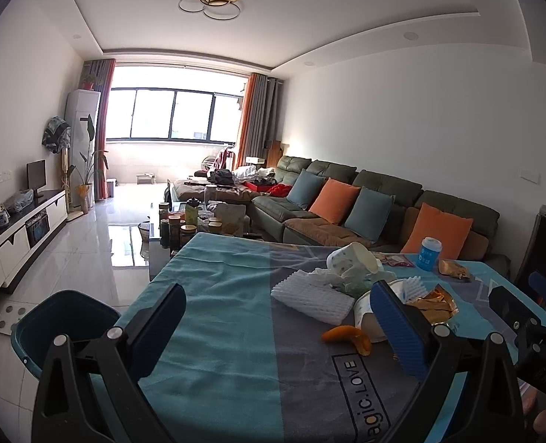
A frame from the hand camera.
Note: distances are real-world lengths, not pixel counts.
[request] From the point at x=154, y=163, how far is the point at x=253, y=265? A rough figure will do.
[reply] My estimate is 490 centimeters.
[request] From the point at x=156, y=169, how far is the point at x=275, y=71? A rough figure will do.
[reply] My estimate is 318 centimeters.
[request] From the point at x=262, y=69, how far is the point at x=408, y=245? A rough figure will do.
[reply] My estimate is 353 centimeters.
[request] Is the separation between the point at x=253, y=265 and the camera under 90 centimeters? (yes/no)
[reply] yes
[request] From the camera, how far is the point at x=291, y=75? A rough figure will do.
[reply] It's roughly 343 centimeters from the lens.
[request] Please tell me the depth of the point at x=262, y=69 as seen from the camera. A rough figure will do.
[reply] 327 centimeters or so.
